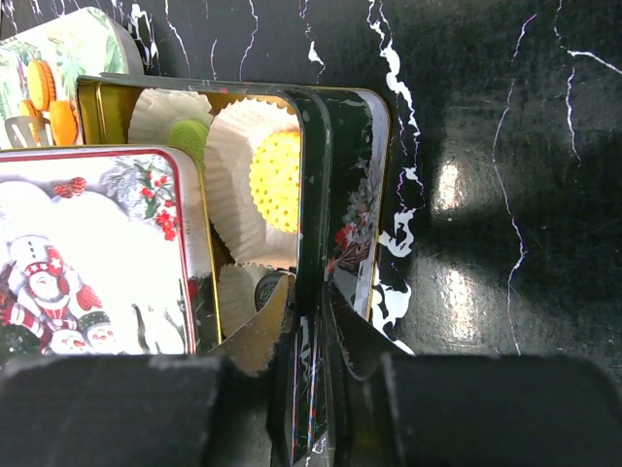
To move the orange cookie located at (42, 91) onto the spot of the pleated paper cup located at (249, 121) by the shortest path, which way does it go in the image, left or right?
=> right
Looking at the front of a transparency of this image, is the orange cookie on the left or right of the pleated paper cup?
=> left
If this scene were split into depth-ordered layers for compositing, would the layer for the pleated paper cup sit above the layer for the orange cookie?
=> yes
